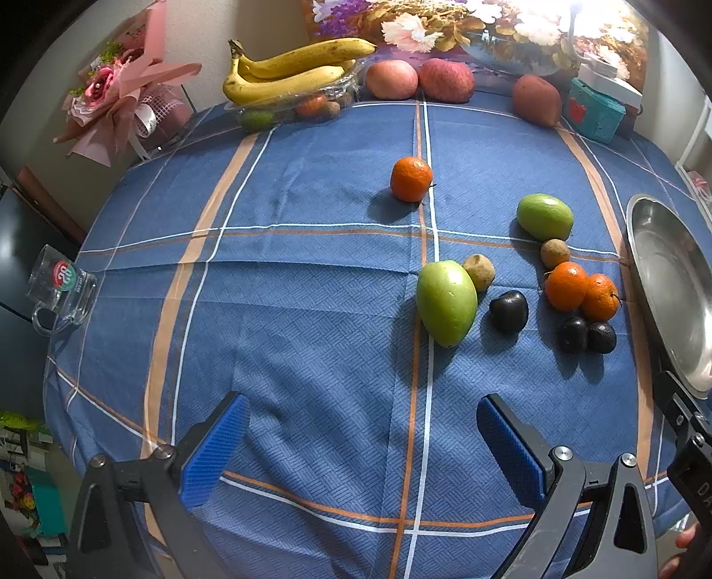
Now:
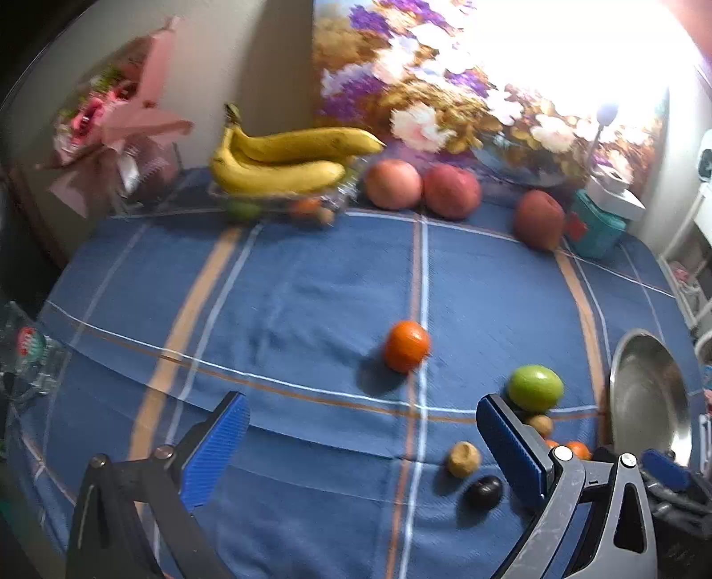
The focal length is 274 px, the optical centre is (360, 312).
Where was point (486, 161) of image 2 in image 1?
[476, 55]
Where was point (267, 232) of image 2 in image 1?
[281, 130]
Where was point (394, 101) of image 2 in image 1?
[381, 15]
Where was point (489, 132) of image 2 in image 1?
[475, 31]
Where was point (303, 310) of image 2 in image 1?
[317, 172]
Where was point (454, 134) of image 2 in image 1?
[441, 35]
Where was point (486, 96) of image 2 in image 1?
[465, 2]
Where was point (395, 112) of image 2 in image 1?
[384, 24]
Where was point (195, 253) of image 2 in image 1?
[217, 161]
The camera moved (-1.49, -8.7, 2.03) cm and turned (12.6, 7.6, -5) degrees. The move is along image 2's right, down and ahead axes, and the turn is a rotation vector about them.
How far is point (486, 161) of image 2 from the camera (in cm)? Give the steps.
Same point in image 1: (476, 55)
Lens distortion: too large to triangulate
Depth by eye ≈ 31.7 cm
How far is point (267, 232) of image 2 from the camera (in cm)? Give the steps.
Same point in image 1: (281, 130)
Lens distortion: too large to triangulate
Depth by eye ≈ 30.5 cm
